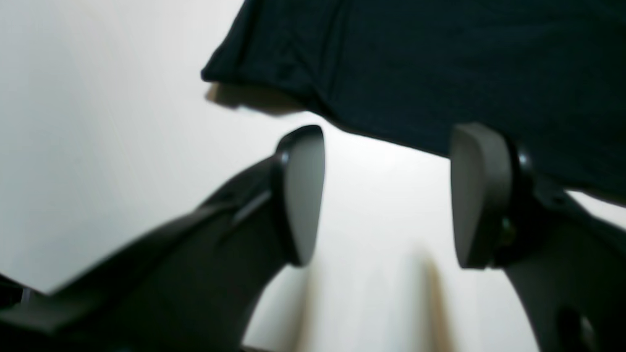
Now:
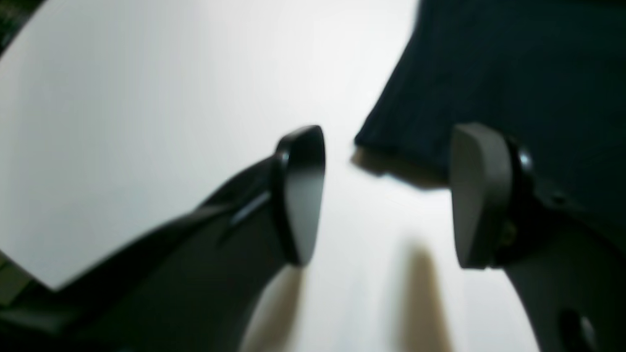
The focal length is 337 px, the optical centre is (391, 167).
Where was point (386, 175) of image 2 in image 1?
[241, 107]
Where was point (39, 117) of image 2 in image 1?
out of view
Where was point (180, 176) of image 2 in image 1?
[34, 135]
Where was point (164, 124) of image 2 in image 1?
[12, 87]
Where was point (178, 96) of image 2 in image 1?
[25, 58]
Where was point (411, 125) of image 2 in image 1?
[257, 56]
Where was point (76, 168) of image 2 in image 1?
out of view
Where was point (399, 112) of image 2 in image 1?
[244, 45]
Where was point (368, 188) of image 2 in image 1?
[225, 121]
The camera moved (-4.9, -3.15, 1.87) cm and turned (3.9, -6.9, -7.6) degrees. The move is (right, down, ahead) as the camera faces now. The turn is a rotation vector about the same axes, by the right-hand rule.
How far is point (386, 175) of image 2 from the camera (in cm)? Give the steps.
Same point in image 1: (241, 107)
Lens distortion: small
Corrected for the turn = (241, 107) rotated by (-3.9, 6.9, 7.6) degrees = (296, 117)
Shift in x = 296 - 386 = -90 px
Pixels from centre = 296 - 391 = -95 px
Depth = (focal length * move right - pixels from centre * move ahead) / shift = (337 * (-4.9) - (-95) * 1.87) / (-90) = (-1651.3 - (-177.65)) / (-90) = -1473.65 / (-90) = 16.4 cm
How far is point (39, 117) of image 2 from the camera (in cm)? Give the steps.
Same point in image 1: out of view, so can't triangulate
Depth: about 18.8 cm
